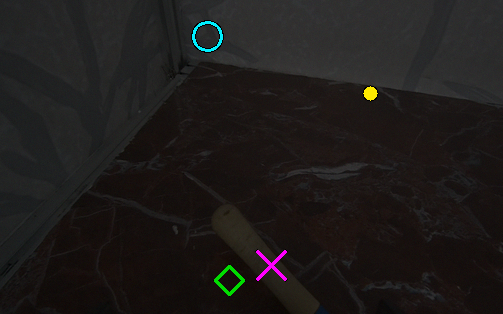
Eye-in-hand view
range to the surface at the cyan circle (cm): 45.1
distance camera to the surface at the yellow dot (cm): 37.4
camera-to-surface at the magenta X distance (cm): 16.9
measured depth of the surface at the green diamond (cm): 18.5
